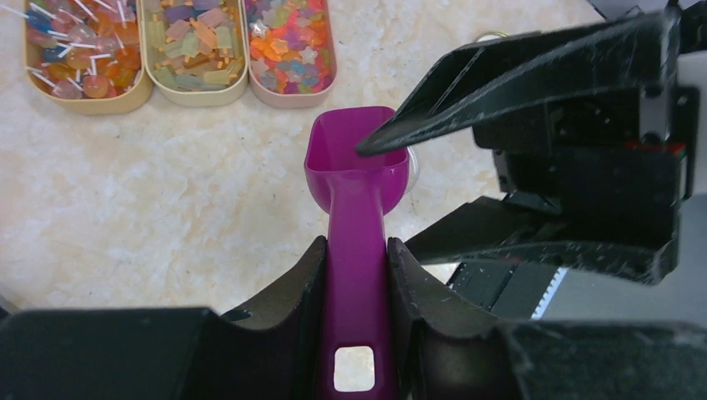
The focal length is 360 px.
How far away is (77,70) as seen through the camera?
355 mm

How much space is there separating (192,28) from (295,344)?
1.413ft

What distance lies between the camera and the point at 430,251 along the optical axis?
0.194 m

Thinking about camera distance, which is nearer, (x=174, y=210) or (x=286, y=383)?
(x=286, y=383)

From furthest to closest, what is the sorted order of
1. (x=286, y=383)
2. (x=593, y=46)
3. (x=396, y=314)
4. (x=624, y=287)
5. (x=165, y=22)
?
(x=624, y=287)
(x=165, y=22)
(x=593, y=46)
(x=396, y=314)
(x=286, y=383)

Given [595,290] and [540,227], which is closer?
[540,227]

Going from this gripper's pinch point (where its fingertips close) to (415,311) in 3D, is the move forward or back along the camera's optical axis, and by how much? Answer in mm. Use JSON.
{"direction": "back", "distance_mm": 70}

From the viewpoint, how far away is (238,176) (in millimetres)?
411

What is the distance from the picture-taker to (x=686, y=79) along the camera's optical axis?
0.445 ft

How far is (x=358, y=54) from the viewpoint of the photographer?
47.4 cm

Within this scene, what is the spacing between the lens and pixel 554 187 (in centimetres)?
19.9

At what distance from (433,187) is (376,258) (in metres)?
0.358

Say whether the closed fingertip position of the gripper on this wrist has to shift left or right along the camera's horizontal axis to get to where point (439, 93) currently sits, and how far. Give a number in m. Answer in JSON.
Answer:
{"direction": "right", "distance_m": 0.042}

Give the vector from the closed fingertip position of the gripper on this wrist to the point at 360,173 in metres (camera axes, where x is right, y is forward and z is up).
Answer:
(0.001, 0.018, 0.031)

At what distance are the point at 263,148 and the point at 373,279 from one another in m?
0.337

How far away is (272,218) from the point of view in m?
0.413

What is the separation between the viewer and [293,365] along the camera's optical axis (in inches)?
2.54

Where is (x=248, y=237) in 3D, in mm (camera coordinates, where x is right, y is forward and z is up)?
(-124, 403, -42)

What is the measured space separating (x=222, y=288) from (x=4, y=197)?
0.226m

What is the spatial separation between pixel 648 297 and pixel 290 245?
0.522 metres

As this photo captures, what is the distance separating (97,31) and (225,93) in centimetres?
13.6

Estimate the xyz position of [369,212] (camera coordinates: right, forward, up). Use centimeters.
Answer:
(0.4, 14.5, -0.5)

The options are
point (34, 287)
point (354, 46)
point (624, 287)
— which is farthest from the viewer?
point (624, 287)

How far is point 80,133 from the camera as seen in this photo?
0.376 metres

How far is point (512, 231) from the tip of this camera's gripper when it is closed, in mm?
89

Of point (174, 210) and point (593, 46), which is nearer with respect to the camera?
point (593, 46)

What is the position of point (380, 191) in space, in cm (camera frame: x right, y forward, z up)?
(1.0, 16.6, 0.4)
